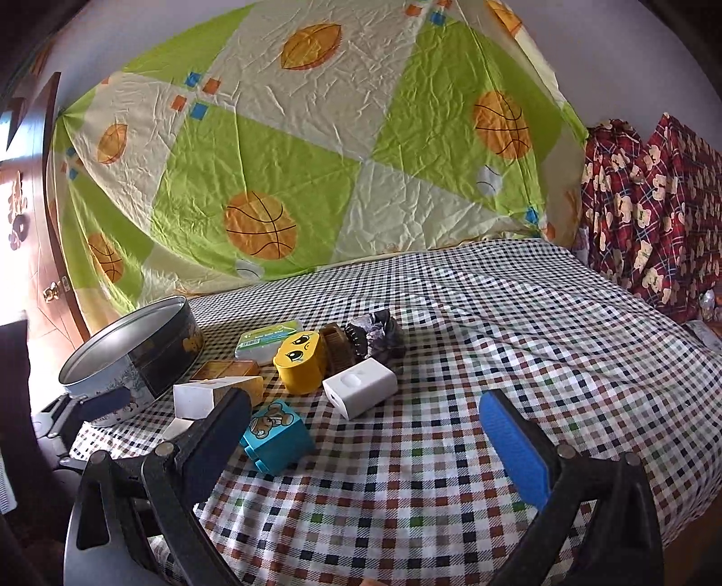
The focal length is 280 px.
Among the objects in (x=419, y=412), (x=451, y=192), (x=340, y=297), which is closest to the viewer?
(x=419, y=412)

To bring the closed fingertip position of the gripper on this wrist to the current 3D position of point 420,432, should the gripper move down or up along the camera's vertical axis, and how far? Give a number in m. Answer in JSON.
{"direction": "down", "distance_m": 0.045}

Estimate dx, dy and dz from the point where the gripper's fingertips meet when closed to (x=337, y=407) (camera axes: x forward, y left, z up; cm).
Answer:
(7.4, 2.2, -3.8)

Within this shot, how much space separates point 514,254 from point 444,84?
0.376 m

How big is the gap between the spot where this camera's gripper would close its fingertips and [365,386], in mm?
71

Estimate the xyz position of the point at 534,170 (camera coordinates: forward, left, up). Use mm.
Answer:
(451, -359, 298)

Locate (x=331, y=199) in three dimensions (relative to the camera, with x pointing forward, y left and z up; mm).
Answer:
(511, 64, 217)

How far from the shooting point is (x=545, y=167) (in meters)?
0.461

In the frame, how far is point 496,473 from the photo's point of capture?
12.6 centimetres

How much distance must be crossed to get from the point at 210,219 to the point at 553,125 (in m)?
0.818

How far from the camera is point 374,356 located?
0.235 metres

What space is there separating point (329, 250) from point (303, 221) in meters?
0.081

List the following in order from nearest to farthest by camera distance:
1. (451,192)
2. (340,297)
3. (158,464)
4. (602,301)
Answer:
1. (158,464)
2. (602,301)
3. (340,297)
4. (451,192)

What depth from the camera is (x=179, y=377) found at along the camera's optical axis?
0.282 metres

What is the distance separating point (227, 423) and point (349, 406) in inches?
4.48

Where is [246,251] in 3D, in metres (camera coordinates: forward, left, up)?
(0.552, 0.256, 0.128)

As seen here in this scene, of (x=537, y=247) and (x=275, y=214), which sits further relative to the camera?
(x=275, y=214)

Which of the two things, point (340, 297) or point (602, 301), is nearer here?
point (602, 301)

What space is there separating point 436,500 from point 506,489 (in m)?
0.040

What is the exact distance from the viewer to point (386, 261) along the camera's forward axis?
55.0cm

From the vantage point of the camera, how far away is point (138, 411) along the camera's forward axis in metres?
0.226

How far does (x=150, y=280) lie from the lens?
1.880 feet

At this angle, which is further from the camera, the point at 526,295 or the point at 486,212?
the point at 486,212

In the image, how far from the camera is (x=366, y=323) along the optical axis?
269 mm

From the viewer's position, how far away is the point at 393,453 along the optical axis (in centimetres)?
15.9

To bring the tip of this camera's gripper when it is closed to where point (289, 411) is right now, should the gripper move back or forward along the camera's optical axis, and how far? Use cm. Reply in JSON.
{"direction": "forward", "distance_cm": 4.1}

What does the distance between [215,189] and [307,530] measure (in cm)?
59.7
